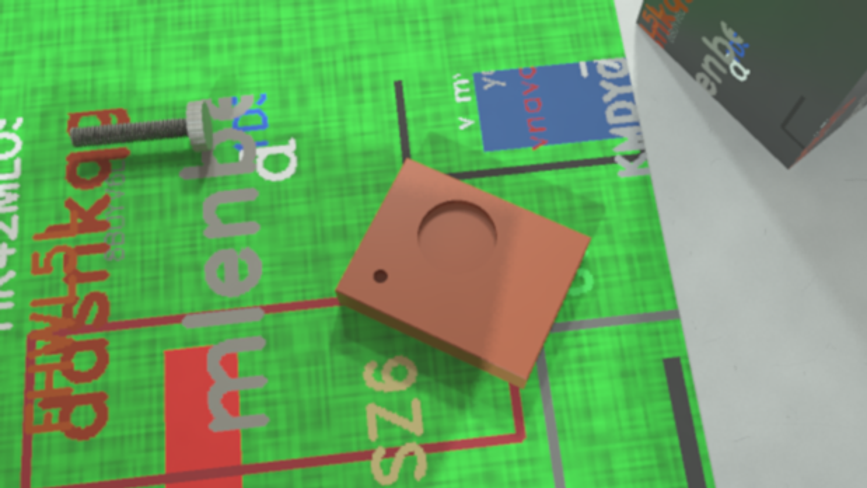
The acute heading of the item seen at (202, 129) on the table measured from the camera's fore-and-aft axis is 87°.
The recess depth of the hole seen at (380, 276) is 0.4 centimetres.
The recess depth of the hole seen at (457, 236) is 0.3 centimetres.
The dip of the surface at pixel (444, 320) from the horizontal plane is 0°.
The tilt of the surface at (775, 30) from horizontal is 90°.
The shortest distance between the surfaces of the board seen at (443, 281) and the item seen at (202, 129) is 7.1 centimetres.
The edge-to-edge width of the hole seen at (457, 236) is 2.9 centimetres.
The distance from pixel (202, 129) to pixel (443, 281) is 10.8 centimetres.
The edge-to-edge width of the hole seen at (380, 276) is 0.5 centimetres.
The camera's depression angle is 69°.
